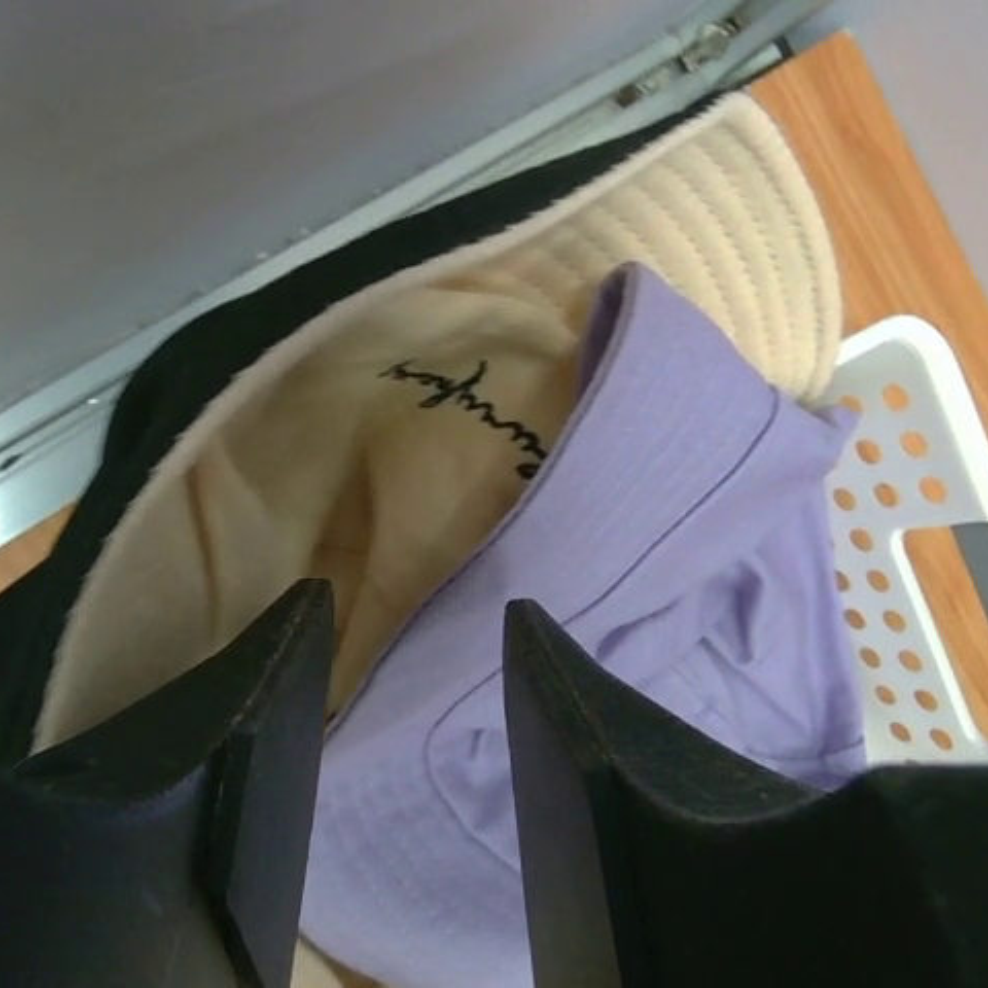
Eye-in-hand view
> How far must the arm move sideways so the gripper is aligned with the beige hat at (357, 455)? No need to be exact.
Left by 1 centimeter.
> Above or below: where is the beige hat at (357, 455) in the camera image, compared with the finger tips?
In the camera image, the beige hat at (357, 455) is above the finger tips.
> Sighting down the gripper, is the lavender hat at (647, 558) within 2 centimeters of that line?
No.
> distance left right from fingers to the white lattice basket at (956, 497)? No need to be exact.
Right by 15 centimeters.
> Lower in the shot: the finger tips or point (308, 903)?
Point (308, 903) is lower in the shot.
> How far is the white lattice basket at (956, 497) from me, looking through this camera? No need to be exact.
25 centimeters.
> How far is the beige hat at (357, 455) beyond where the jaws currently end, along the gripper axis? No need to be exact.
3 centimeters.
